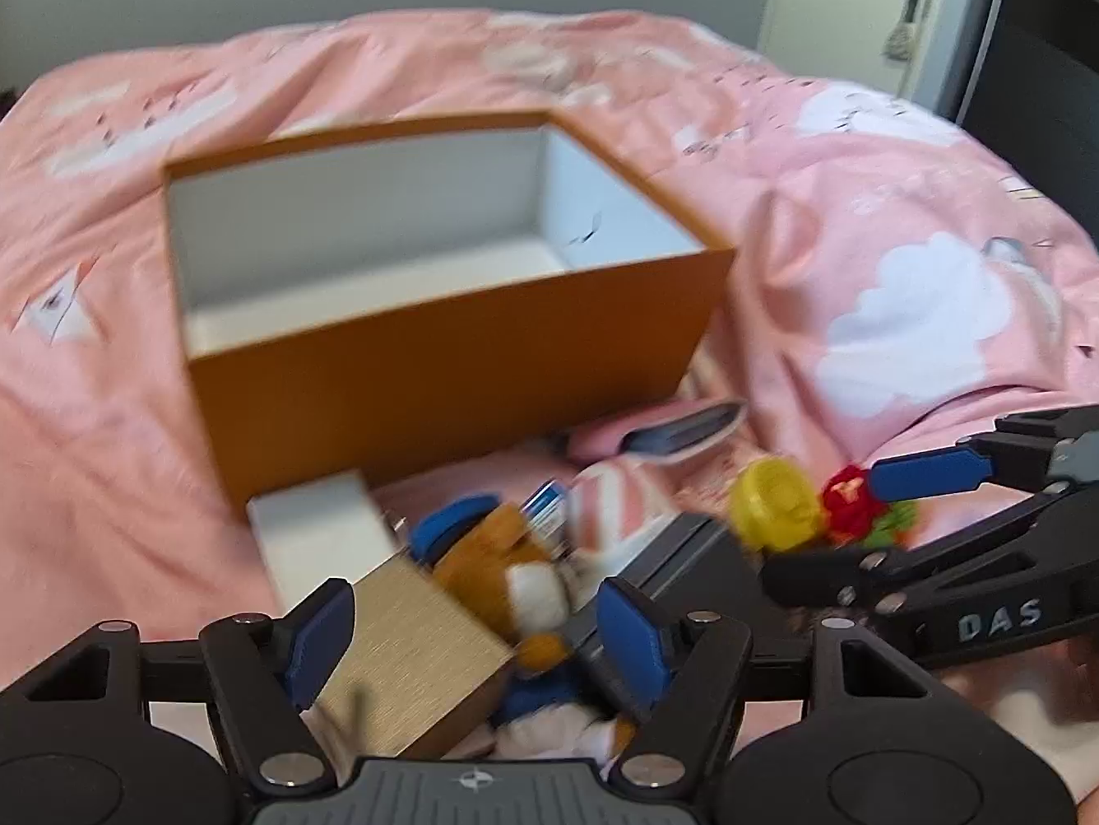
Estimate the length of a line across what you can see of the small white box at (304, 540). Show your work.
Actual span: about 6.1 cm
Endpoints: (263, 558), (378, 509)
Span in the image = sqrt((378 - 263)^2 + (558 - 509)^2) = 125 px
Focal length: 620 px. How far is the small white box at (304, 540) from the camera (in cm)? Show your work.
Distance from the camera = focal length * actual span / span in the image = 620 * 6.1 / 125 = 30.3 cm
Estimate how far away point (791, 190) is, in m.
0.44
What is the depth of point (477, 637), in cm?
20.9
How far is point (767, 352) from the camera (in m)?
0.35
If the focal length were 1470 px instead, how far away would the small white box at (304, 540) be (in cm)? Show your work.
Distance from the camera = focal length * actual span / span in the image = 1470 * 6.1 / 125 = 71.7 cm
